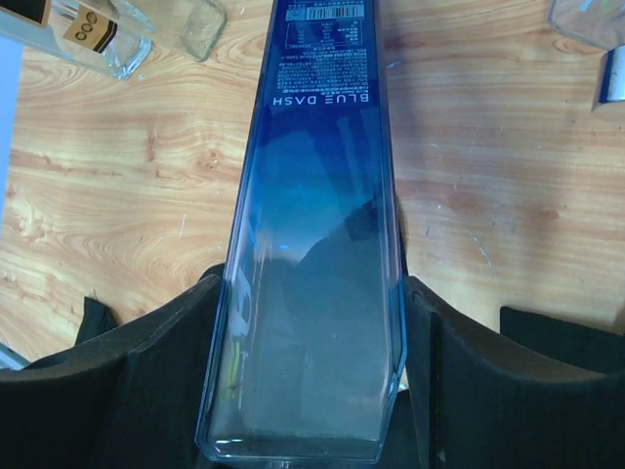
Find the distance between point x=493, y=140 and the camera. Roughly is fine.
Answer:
249 mm
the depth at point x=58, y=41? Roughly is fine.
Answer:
388 mm
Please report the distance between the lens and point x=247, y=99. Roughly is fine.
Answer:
362 mm
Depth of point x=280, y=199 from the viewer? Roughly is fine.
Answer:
149 mm
